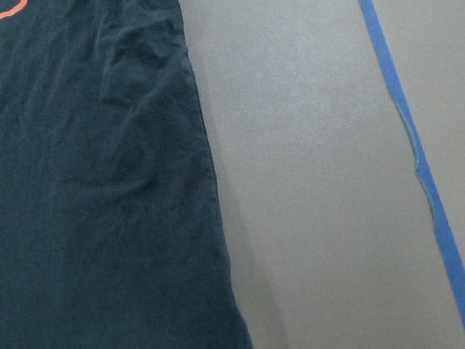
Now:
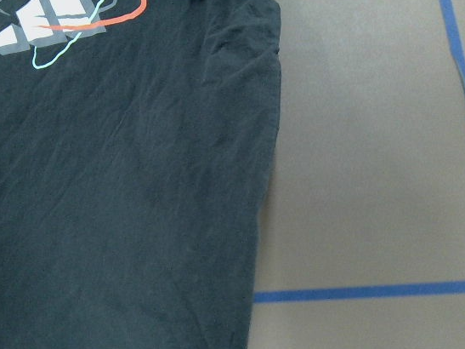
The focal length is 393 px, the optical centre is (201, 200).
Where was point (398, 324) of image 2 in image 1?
out of view
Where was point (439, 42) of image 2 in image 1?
[372, 82]
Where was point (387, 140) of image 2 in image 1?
[315, 202]
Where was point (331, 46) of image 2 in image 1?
[241, 87]
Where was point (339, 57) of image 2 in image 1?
[252, 100]
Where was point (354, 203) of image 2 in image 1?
[274, 293]
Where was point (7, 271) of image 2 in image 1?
out of view
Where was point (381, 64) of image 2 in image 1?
[303, 107]
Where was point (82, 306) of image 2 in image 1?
out of view
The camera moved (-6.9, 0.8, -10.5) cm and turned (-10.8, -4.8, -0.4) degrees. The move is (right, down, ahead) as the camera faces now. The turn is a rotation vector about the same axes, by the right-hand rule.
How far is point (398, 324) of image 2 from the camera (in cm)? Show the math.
Match in image 1: out of view, so can't triangulate
Estimated depth ≈ 32.0 cm
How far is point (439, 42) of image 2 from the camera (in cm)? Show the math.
Match in image 1: (372, 82)
Lens distortion: small
With the camera's turn undone = (372, 82) rotated by (10.8, 4.8, 0.4) degrees = (430, -11)
Disparity in y = -11 - 42 = -53 px
Pixels from centre = -11 - 200 = -211 px
Depth = (focal length · move down - pixels from centre · move ahead) / disparity = (393 · 0.8 - (-211) · (-10.5)) / (-53) = (314.4 - 2215.5) / (-53) = -1901.1 / (-53) = 35.9 cm
